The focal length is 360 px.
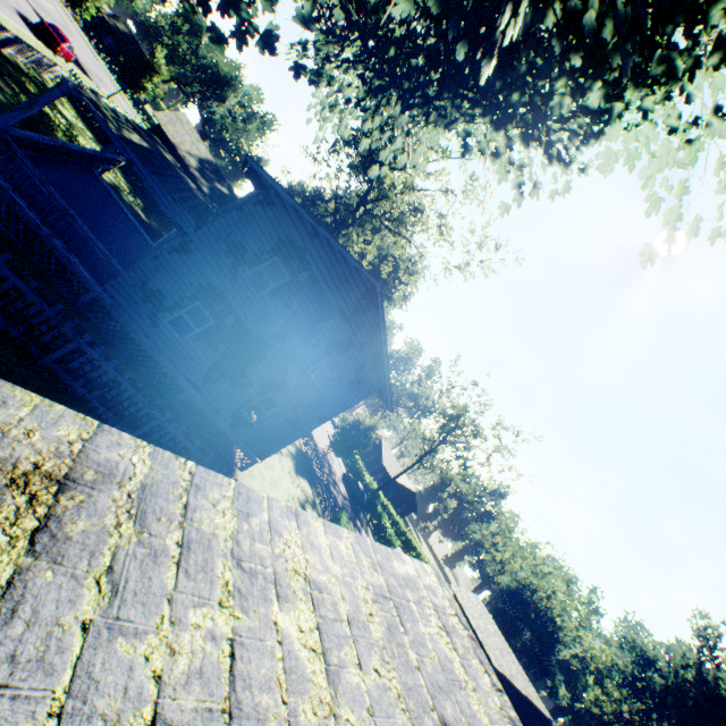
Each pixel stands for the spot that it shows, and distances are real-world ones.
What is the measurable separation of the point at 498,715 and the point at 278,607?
241 centimetres

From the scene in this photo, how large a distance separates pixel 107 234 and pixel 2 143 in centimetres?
585

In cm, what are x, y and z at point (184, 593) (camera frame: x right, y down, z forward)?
(-100, 130, 204)

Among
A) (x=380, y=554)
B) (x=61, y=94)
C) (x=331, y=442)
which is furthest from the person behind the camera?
(x=331, y=442)

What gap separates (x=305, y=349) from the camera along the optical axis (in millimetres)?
16344

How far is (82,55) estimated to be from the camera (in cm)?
4184

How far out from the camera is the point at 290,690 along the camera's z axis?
204cm

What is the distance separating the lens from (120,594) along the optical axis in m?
1.81

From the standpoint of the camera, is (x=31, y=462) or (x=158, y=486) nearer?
(x=31, y=462)

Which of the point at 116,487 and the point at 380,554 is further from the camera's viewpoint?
the point at 380,554

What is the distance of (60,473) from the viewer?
2.08 metres

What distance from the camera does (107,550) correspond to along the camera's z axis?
193cm

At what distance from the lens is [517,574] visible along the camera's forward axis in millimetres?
69312

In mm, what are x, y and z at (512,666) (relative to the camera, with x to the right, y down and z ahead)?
(16759, 34091, 40781)

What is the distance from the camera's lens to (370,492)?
47.1 meters

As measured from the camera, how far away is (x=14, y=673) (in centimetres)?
135

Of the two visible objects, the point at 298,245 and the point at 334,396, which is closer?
the point at 298,245

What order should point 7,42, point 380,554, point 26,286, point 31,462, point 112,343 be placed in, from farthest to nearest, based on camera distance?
point 7,42
point 112,343
point 26,286
point 380,554
point 31,462

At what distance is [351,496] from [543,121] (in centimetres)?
3983

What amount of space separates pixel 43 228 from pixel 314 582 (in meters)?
14.6

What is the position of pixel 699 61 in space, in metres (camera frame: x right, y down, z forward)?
(4.36, -3.90, 4.70)

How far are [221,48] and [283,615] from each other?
16853mm

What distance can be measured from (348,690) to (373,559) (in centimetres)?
145
